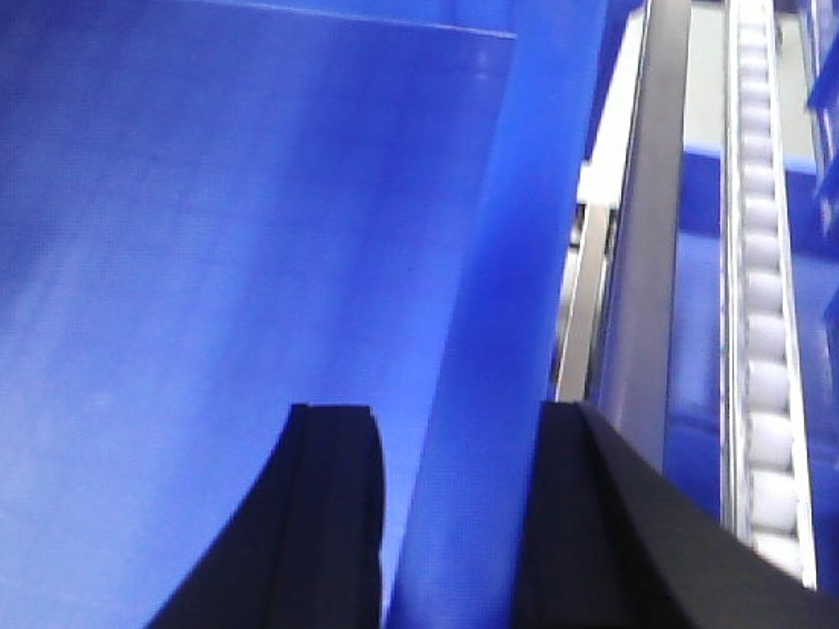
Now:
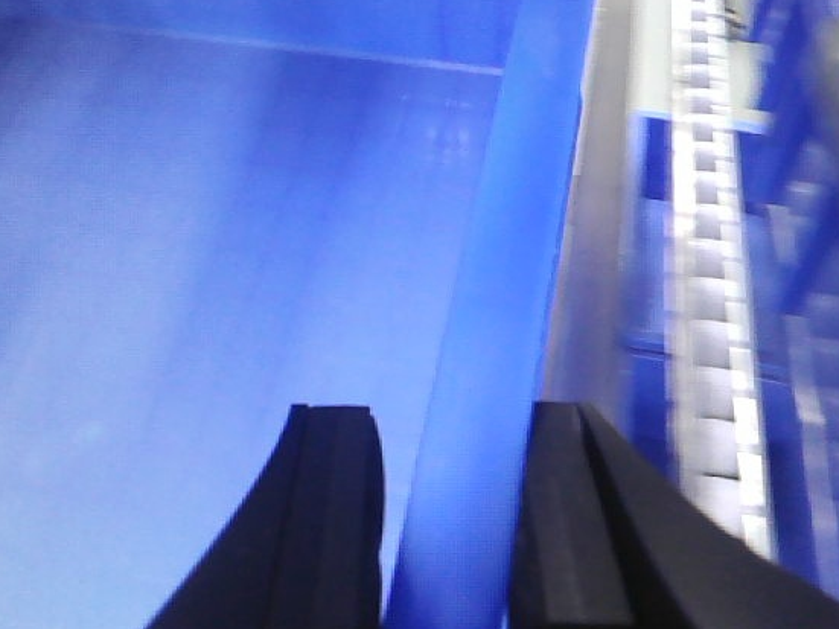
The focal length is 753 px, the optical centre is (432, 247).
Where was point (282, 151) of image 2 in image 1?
[311, 238]
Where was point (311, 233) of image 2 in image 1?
[339, 340]
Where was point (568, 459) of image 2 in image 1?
on the gripper
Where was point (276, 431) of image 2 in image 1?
hidden
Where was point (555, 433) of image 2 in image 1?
on the gripper
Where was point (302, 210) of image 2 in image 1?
[330, 312]
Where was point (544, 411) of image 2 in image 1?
on the gripper
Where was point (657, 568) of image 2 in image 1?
on the gripper
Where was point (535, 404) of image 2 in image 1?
on the gripper
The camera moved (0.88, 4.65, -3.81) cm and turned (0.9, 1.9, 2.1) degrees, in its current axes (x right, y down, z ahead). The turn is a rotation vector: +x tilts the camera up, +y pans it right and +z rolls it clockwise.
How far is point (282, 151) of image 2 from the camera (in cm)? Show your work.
Match in image 1: (311, 238)
Lens distortion: small
Without the rotation = (311, 238) rotated by (-0.9, -1.9, -2.1) degrees = (285, 255)
Shift in y = 255 − 151 = 104 px
Pixels from centre = 255 − 247 = 8 px
Depth = (focal length × move down − pixels from centre × move ahead) / shift = (753 × 4.65 − 8 × (-3.81)) / 104 = (3501.45 − (-30.48)) / 104 = 3531.93 / 104 = 34.0 cm
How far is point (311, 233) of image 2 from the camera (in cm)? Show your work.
Match in image 1: (339, 340)
Lens distortion: small
Without the rotation = (339, 340) rotated by (-0.9, -1.9, -2.1) degrees = (317, 356)
Shift in y = 356 − 233 = 123 px
Pixels from centre = 356 − 247 = 109 px
Depth = (focal length × move down − pixels from centre × move ahead) / shift = (753 × 4.65 − 109 × (-3.81)) / 123 = (3501.45 − (-415.29)) / 123 = 3916.74 / 123 = 31.8 cm
